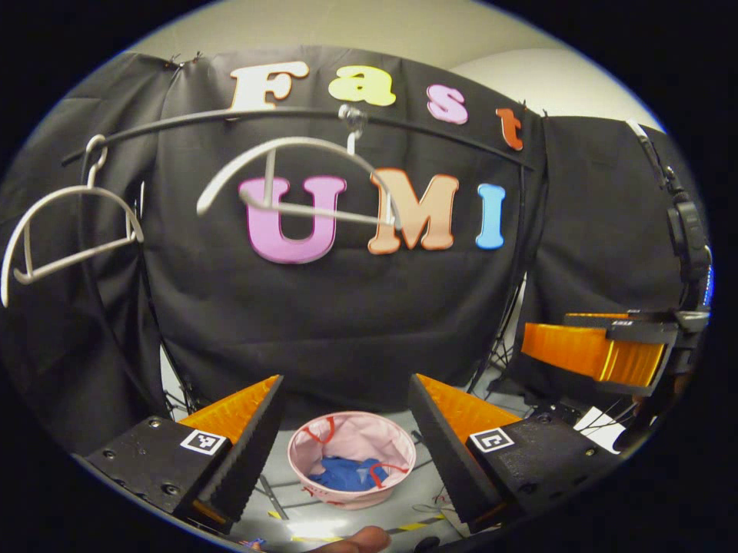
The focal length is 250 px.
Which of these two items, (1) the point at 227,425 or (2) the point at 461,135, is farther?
(2) the point at 461,135

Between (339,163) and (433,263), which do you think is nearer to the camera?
(339,163)

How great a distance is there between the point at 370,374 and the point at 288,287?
0.498 m

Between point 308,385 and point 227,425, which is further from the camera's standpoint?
point 308,385

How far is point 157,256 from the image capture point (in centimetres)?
52.8

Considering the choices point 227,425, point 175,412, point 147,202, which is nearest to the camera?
point 227,425

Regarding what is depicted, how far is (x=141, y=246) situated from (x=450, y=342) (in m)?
1.152

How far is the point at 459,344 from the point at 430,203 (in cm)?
62.0

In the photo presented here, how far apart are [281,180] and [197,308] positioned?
49.9 centimetres

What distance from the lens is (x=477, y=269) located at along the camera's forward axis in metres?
0.845

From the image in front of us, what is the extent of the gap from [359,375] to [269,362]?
1.139ft

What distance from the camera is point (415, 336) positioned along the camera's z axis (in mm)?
875

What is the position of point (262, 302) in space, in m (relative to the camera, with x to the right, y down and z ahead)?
(-0.317, 0.090, 0.681)

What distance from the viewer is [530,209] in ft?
2.514

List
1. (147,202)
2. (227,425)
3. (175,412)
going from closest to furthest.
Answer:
(227,425) < (147,202) < (175,412)

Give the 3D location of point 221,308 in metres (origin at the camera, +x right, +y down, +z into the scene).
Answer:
(-0.440, 0.109, 0.636)

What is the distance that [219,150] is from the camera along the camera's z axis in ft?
1.737

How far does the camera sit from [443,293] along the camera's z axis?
0.847 meters

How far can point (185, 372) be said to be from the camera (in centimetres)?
63.1

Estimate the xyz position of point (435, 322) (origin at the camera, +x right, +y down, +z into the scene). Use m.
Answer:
(0.251, 0.195, 0.880)

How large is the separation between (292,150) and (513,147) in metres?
0.838

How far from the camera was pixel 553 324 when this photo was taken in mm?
822

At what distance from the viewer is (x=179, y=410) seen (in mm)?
650
